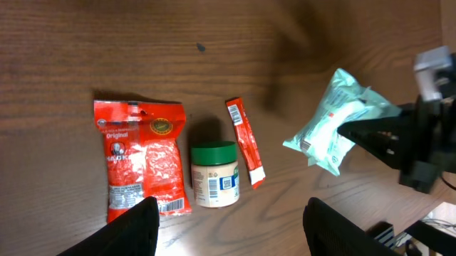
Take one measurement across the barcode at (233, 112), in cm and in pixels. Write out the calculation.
Actual span ≈ 3.3 cm
Endpoints: (231, 105), (238, 123)
Apparent span = √((238 - 231)² + (123 - 105)²) = 19 px
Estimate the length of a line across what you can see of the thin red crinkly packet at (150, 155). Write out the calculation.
Actual span ≈ 8.8 cm
Endpoints: (107, 160), (179, 153)
Apparent span = √((179 - 107)² + (160 - 153)²) = 72 px
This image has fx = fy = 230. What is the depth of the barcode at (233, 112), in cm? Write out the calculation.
Distance from the camera = focal length · actual span / apparent span = 230 · 3.3 / 19 = 39.9 cm
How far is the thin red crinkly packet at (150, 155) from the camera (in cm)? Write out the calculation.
Distance from the camera = focal length · actual span / apparent span = 230 · 8.8 / 72 = 28.1 cm
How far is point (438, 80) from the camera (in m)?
0.20
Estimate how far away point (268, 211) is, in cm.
42.8
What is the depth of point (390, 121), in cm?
24.3
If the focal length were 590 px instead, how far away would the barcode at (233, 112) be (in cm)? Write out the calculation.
Distance from the camera = focal length · actual span / apparent span = 590 · 3.3 / 19 = 102.5 cm
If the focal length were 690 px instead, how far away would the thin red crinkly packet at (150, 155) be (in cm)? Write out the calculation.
Distance from the camera = focal length · actual span / apparent span = 690 · 8.8 / 72 = 84.3 cm
